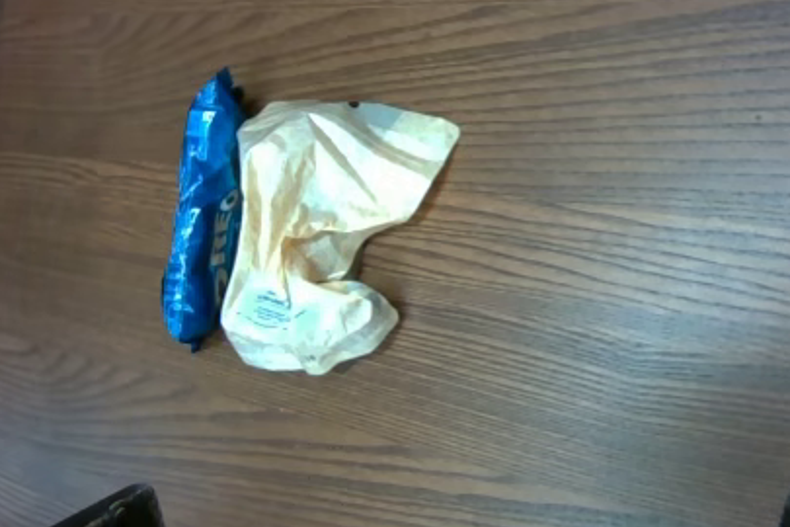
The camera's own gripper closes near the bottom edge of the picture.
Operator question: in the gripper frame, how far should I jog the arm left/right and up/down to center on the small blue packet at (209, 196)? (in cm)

left: 17.2 centimeters / down: 4.8 centimeters

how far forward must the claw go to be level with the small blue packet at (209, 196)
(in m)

0.333 meters

